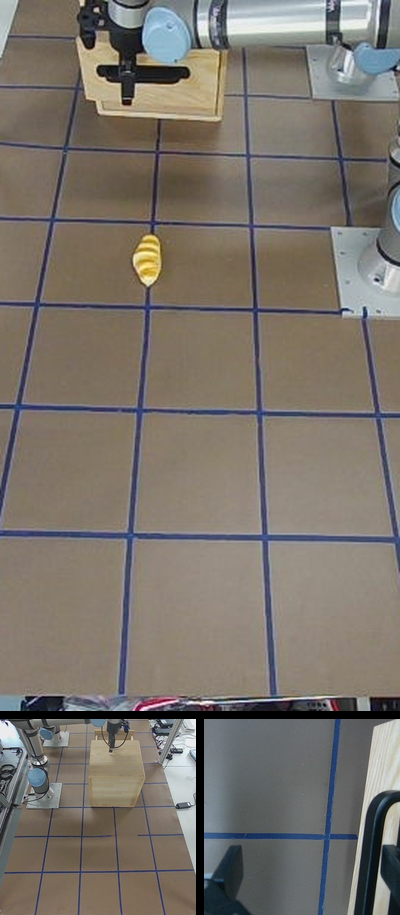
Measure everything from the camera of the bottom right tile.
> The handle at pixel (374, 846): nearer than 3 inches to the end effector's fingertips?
Yes.
